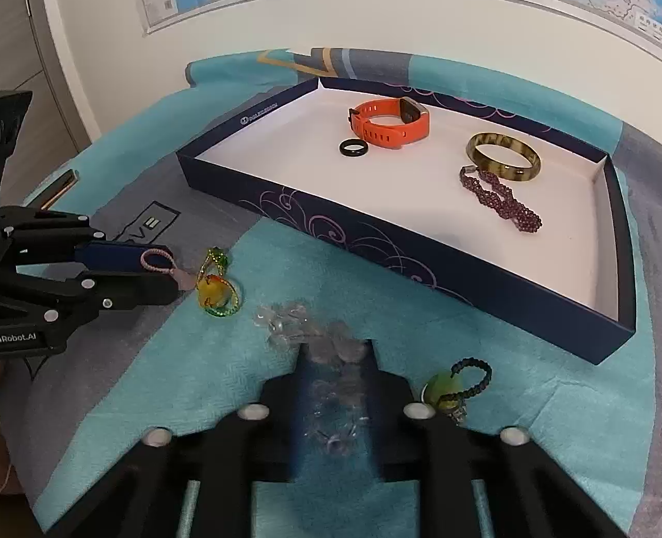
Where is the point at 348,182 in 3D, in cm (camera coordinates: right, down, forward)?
(1.2, -5.8, 20.6)

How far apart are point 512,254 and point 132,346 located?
0.21m

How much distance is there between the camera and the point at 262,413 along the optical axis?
7.6cm

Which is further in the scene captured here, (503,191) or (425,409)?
(503,191)

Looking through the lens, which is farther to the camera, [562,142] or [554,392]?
[562,142]

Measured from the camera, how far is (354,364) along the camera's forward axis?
0.10 metres

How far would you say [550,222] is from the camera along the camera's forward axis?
0.549ft

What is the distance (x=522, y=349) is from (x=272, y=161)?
211 mm

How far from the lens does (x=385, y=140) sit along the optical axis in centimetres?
22.4

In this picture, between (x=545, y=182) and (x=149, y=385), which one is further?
(x=545, y=182)

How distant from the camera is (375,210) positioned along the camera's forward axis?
185 millimetres

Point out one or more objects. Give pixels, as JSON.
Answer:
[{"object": "clear crystal bracelet", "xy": [290, 326]}, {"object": "black cord", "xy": [485, 379]}]

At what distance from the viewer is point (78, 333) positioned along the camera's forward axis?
0.15 meters

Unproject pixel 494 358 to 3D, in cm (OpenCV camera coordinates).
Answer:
(7.1, 3.8, 12.0)

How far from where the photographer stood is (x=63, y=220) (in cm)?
14.4

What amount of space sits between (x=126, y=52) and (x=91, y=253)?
83.9cm

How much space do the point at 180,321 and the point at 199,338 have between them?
1.7cm

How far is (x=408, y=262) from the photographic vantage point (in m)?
0.14
